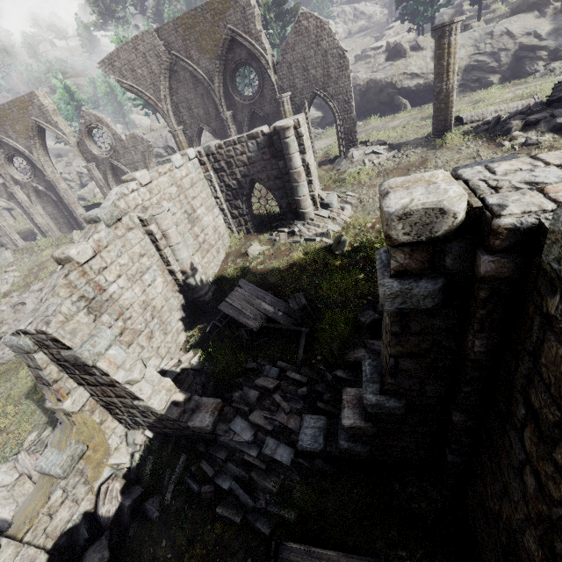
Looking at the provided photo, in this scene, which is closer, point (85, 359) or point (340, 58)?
point (85, 359)

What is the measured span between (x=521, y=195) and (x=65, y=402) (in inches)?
372

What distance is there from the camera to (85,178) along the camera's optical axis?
38406 millimetres

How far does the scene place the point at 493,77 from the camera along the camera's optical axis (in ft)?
72.5

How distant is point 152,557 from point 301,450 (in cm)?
435

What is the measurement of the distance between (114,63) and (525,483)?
25058mm

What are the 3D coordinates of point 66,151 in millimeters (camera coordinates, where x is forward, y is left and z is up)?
(59969, 45820, 27642)

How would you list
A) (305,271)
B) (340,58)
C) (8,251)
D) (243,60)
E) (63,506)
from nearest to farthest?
(63,506) → (305,271) → (340,58) → (243,60) → (8,251)

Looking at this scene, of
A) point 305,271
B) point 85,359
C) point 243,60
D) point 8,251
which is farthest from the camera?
point 8,251

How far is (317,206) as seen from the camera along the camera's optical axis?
1316cm

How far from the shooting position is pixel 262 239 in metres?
14.4

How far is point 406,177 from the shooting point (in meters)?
3.06

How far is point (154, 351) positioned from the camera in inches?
384

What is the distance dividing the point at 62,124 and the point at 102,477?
2373cm

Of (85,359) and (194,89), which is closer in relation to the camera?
(85,359)

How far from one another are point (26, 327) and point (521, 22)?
115 ft

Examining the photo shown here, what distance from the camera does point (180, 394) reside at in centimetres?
772

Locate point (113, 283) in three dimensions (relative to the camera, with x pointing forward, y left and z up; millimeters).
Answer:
(8484, 5051, -66)

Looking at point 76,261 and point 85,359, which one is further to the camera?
point 76,261

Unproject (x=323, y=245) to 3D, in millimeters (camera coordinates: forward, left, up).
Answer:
(12422, -1883, 1572)

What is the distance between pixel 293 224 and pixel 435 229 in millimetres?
11401

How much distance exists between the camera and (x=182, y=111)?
740 inches

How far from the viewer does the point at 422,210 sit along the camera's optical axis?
254cm
